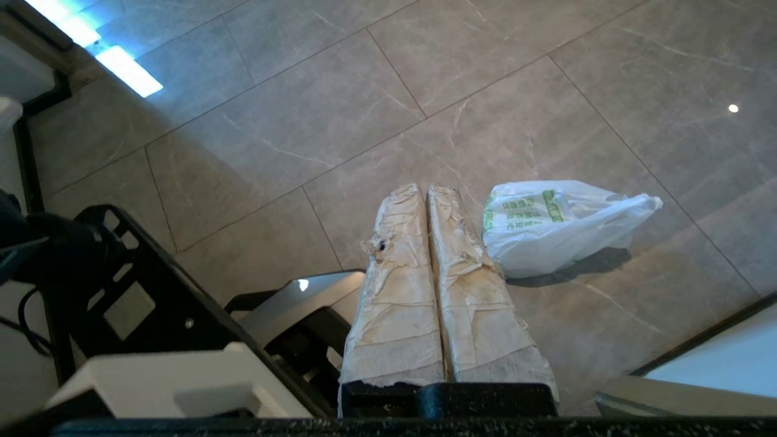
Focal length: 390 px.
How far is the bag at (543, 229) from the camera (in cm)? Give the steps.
Physical size ≈ 29.3 cm
Edge pixels: (483, 229), (632, 229)
Size in pixels = 632 - 483 = 149 px
Depth = focal length * physical size / size in pixels = 390 * 29.3 / 149 = 76.7 cm
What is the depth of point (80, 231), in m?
0.477
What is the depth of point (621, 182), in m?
0.988
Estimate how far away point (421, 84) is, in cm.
116.6
